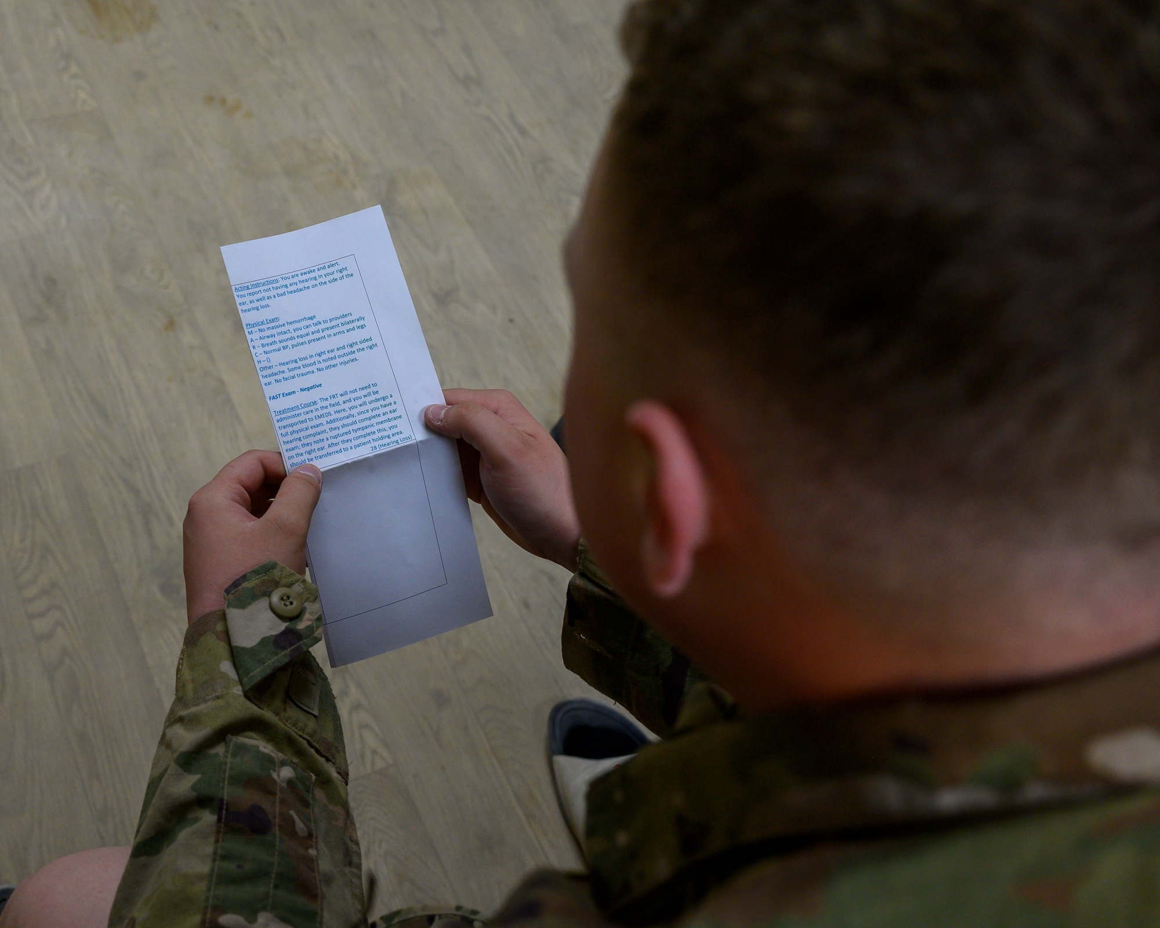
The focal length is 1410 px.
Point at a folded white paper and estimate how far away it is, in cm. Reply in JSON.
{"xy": [361, 432], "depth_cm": 96.7}
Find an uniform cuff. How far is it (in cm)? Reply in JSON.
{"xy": [270, 619], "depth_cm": 88.2}
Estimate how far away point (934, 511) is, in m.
0.57
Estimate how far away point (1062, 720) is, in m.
0.59
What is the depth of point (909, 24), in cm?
54.3
